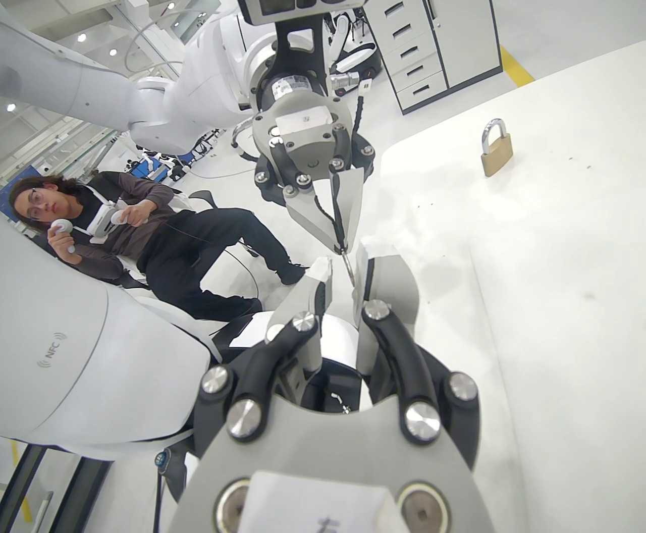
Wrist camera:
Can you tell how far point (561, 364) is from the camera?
About 16.2 cm.
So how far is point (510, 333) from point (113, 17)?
About 602.6 cm.
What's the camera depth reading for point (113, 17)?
About 326.2 cm.
